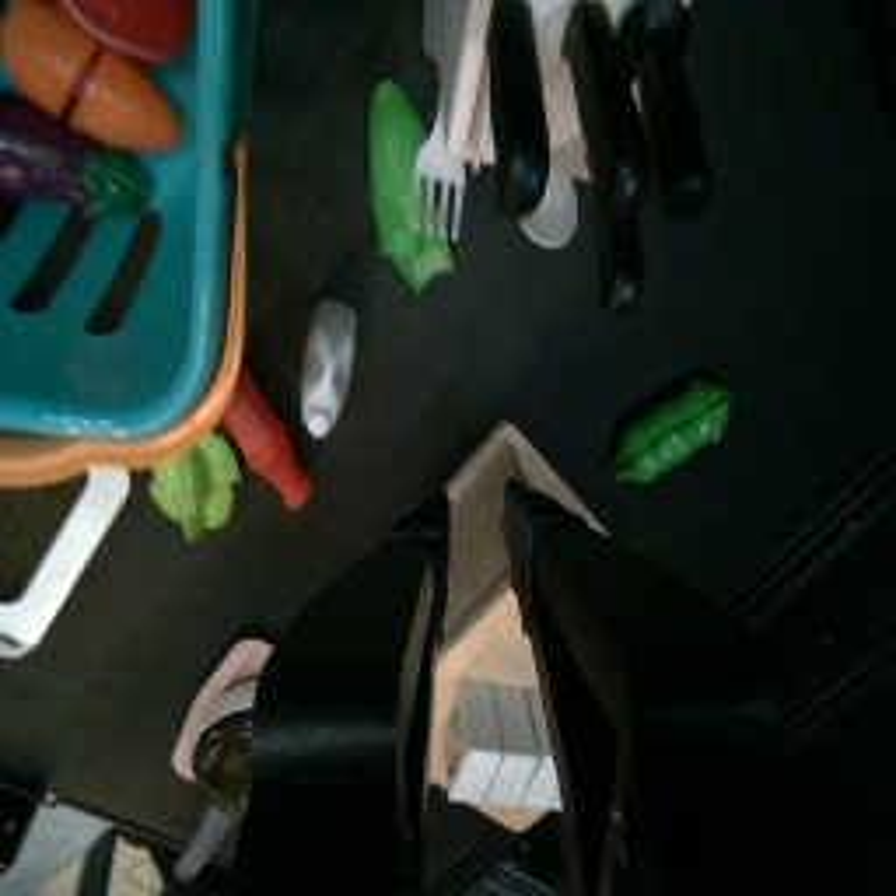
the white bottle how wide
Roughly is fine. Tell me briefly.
Something like 1 inch.
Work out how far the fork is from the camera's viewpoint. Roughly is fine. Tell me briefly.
12 inches from the camera.
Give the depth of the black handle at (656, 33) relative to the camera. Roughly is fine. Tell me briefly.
About 7 inches.
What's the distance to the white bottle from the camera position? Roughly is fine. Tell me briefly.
About 12 inches.
